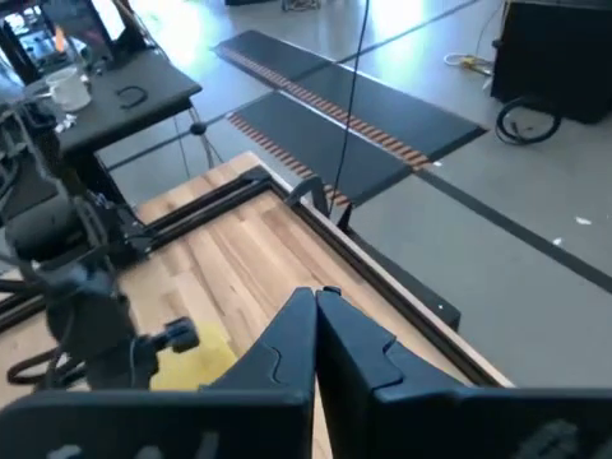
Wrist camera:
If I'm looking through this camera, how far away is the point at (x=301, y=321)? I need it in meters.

about 0.082 m

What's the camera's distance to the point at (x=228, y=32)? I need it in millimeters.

about 4550 mm

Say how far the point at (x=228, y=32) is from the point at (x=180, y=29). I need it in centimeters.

about 78.0 cm

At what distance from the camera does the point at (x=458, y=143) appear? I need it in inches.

about 97.6 in

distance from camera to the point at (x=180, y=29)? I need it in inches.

about 192.8 in

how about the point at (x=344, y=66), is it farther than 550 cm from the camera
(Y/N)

N

